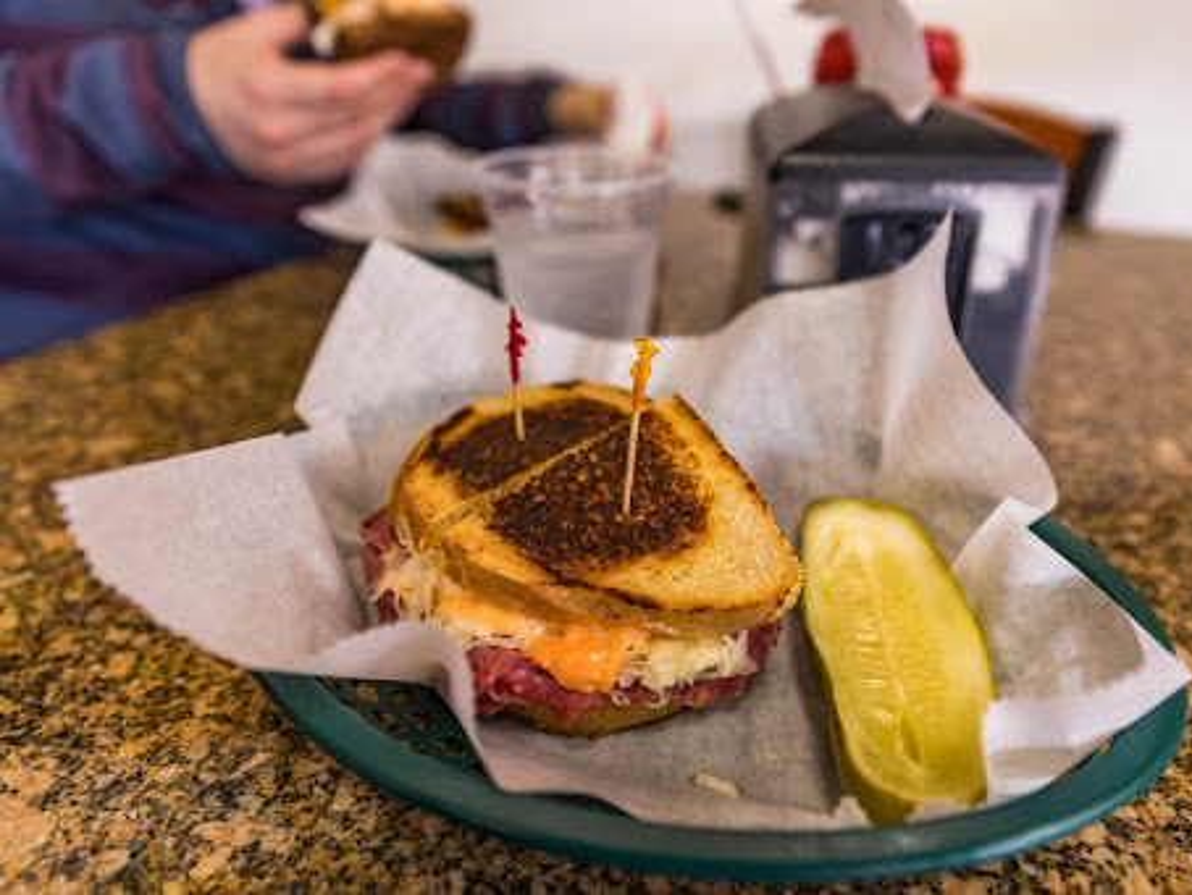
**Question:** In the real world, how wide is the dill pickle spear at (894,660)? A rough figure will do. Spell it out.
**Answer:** two inches

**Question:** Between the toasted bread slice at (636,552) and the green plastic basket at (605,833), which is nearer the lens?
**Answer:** the green plastic basket

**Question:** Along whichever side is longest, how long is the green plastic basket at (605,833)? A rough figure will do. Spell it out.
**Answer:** seven inches

